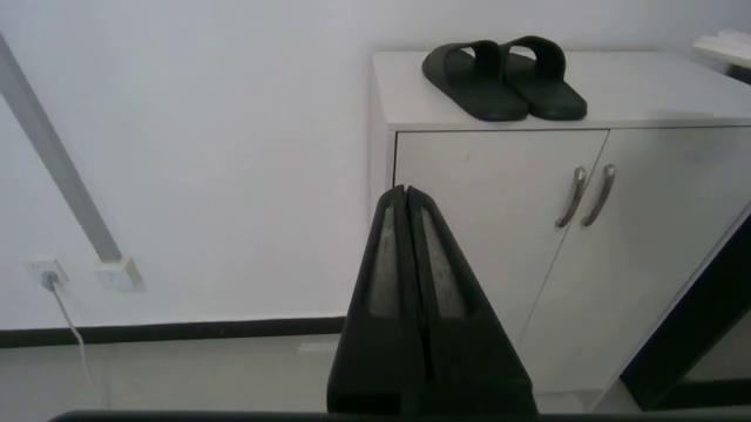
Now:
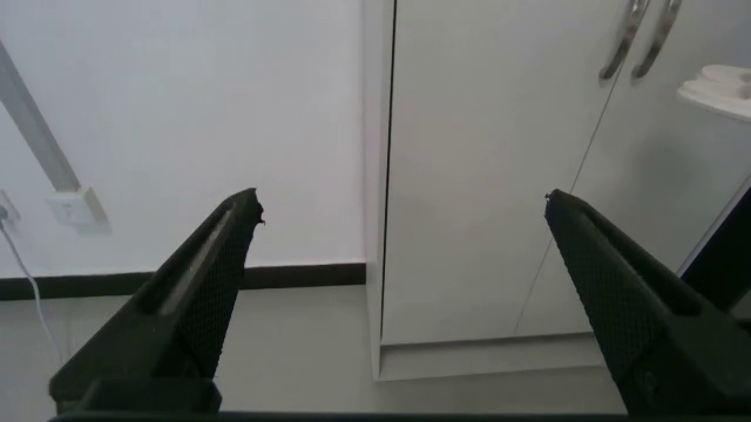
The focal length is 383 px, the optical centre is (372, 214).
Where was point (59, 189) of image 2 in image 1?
[104, 260]
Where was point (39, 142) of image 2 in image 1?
[90, 227]
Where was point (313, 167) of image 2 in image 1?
[323, 241]
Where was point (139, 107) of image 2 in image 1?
[175, 199]
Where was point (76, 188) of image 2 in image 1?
[119, 258]
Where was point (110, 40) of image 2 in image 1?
[154, 151]
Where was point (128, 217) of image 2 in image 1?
[161, 280]
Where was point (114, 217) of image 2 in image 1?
[149, 280]
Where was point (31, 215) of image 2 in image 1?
[78, 279]
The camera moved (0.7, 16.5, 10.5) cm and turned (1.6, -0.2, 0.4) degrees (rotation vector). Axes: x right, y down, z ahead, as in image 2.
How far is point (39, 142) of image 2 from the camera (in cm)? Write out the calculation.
Match in image 1: (90, 227)
Lens distortion: small
With the camera's turn undone = (90, 227) rotated by (-1.6, 0.2, -0.4) degrees = (92, 240)
Shift in y = 240 − 142 = 98 px
Pixels from centre = 240 − 214 = 26 px
Depth = (focal length × move down − pixels from centre × move ahead) ÷ shift = (383 × 16.5 − 26 × 10.5) ÷ 98 = (6319.5 − 273) ÷ 98 = 6046.5 ÷ 98 = 61.7 cm
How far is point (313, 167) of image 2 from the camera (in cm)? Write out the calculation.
Match in image 1: (323, 241)
Lens distortion: small
With the camera's turn undone = (323, 241) rotated by (-1.6, 0.2, -0.4) degrees = (324, 252)
Shift in y = 252 − 167 = 85 px
Pixels from centre = 252 − 214 = 38 px
Depth = (focal length × move down − pixels from centre × move ahead) ÷ shift = (383 × 16.5 − 38 × 10.5) ÷ 85 = (6319.5 − 399) ÷ 85 = 5920.5 ÷ 85 = 69.7 cm
